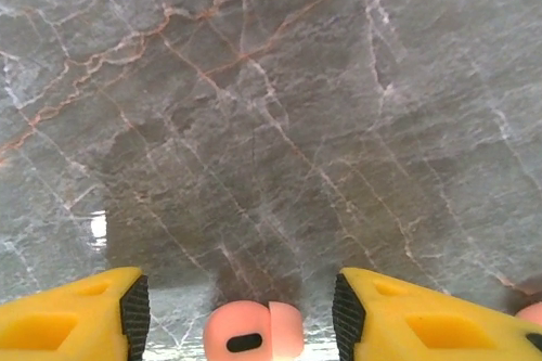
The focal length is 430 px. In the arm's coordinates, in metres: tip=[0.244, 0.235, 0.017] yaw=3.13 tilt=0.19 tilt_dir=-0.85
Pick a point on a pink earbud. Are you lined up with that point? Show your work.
Pink earbud: pixel (250, 336)
Spot straight below the gripper: (241, 287)
Offset right in the picture ≈ 0.003 m
Offset up in the picture ≈ -0.005 m
Picture right, in the arm's axes = (cos(yaw), sin(yaw)) = (cos(3.13), sin(3.13)) = (-1.000, 0.012)
Picture up, in the arm's axes = (-sin(yaw), cos(yaw)) = (-0.012, -1.000)
Move = offset right × picture right + offset up × picture up = 0.003 × (-1.000, 0.012) + (-0.005) × (-0.012, -1.000) = (-0.003, 0.005) m
New position = tip + move = (0.244, 0.235) + (-0.003, 0.005) = (0.241, 0.240) m
Distance to move = √((-0.003)² + 0.005²) = 0.006 m
Lined up (within 0.02 m)? 0.006 < 0.02, so yes
